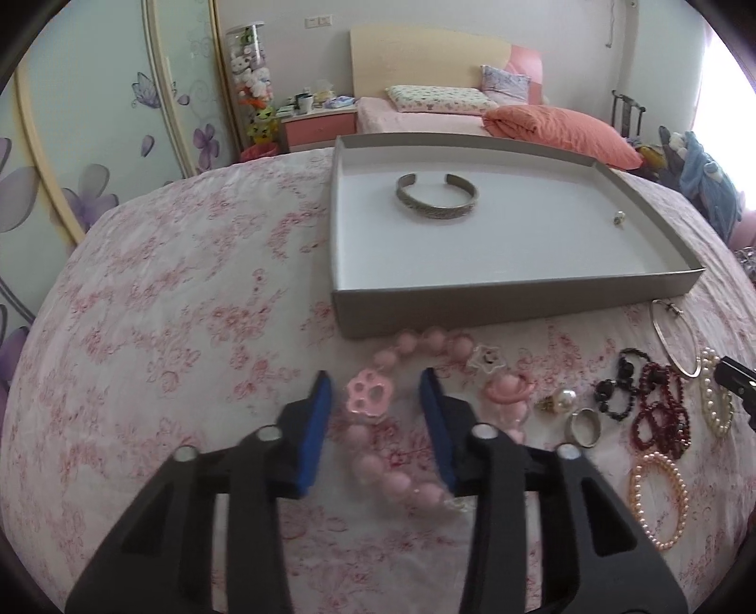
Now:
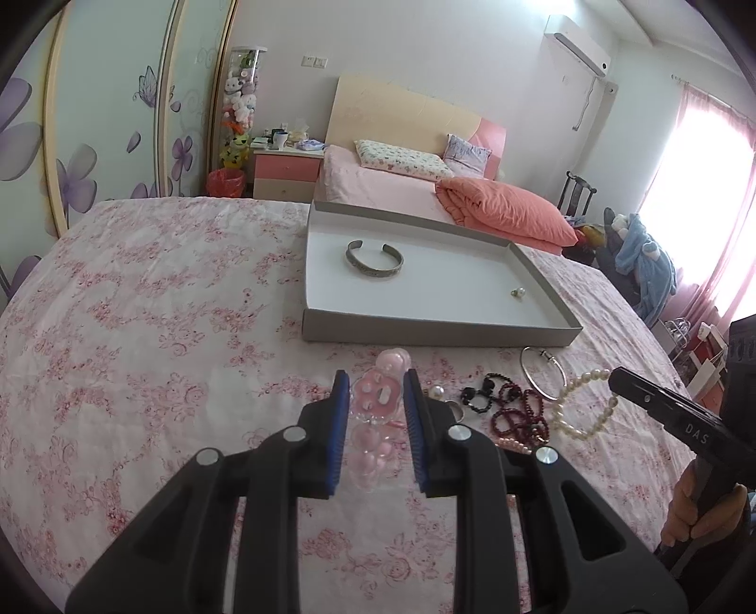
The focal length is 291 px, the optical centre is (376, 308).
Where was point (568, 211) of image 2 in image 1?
[622, 133]
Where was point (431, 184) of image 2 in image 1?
[477, 118]
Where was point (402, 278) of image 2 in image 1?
[480, 216]
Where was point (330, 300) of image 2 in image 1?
[382, 265]
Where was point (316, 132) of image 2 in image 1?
[342, 88]
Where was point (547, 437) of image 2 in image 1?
[689, 436]
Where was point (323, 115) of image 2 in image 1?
[345, 70]
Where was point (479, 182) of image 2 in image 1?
[528, 107]
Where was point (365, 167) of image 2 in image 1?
[402, 112]
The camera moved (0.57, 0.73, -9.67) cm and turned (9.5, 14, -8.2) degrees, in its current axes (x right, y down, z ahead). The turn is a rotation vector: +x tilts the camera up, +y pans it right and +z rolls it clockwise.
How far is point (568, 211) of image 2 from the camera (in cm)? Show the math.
In image 1: (622, 133)
Lens distortion: too large to triangulate
Depth ≈ 223.5 cm
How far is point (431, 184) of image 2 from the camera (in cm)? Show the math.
In image 1: (477, 118)
Lens distortion: too large to triangulate
Depth ≈ 174.0 cm
